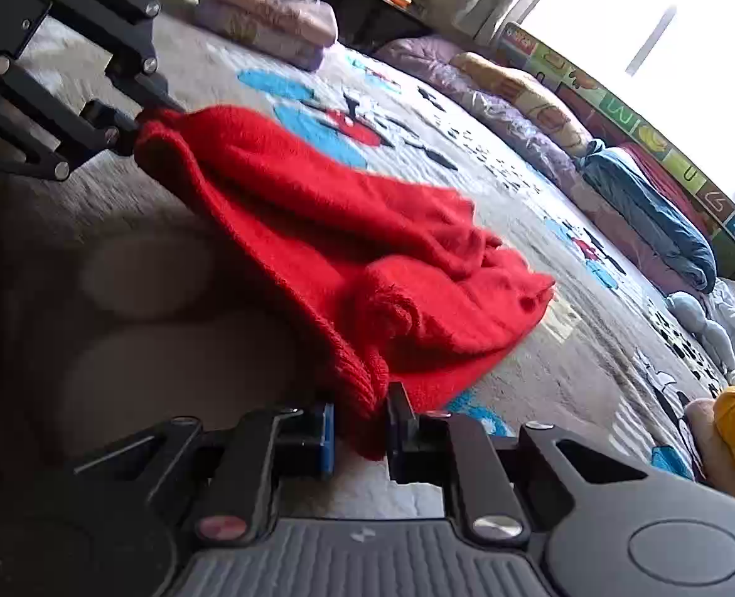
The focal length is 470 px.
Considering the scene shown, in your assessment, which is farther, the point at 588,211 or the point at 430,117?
the point at 588,211

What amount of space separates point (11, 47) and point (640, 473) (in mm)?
231

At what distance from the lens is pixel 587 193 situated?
1255 mm

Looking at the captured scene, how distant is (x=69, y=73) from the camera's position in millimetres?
285

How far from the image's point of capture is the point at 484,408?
0.887ft

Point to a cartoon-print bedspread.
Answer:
(491, 154)

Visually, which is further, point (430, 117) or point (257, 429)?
point (430, 117)

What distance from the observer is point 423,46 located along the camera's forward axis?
1654 millimetres

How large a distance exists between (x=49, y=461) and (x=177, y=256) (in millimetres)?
130

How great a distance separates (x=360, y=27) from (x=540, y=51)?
3.042ft

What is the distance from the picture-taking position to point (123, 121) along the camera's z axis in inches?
7.00

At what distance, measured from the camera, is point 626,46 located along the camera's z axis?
1.537 metres

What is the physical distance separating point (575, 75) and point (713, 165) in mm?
688

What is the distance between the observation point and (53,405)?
0.466 feet

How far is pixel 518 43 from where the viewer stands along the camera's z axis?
167.9 cm

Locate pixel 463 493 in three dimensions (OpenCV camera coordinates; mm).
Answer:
(15, 30, 66)

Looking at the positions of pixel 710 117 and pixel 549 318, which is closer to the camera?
pixel 549 318

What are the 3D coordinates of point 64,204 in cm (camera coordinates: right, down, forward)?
(-16.2, -4.9, 20.9)
